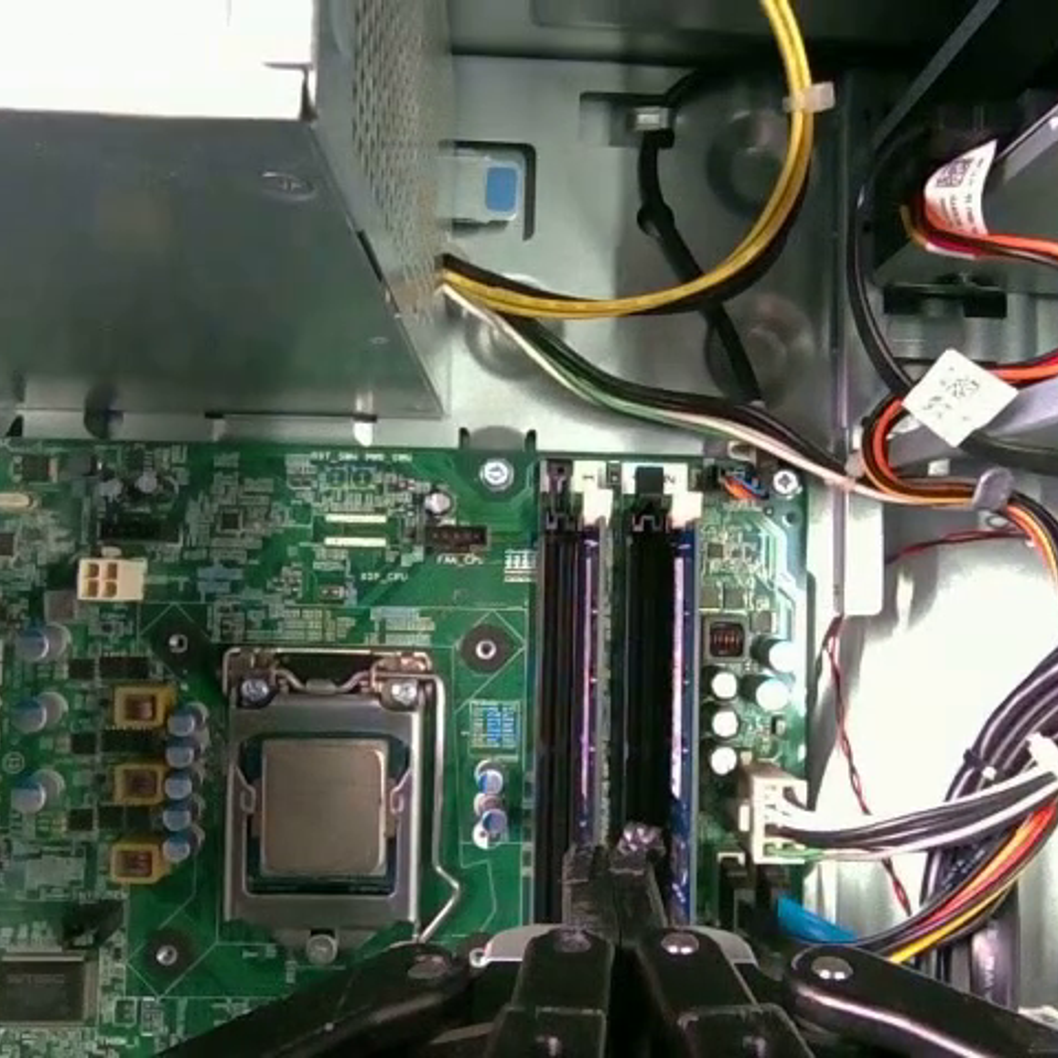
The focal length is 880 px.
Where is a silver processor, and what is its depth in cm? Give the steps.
Pixel: (320, 803)
Edge pixels: (322, 739), (322, 878)
Size in the image = 878 - 739 = 139 px
Physical size: about 3.3 cm
Distance = focal length * physical size / size in the image = 880 * 3.3 / 139 = 20.9 cm
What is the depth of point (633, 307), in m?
0.186
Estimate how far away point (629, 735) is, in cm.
21.1
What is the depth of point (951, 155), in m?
0.168
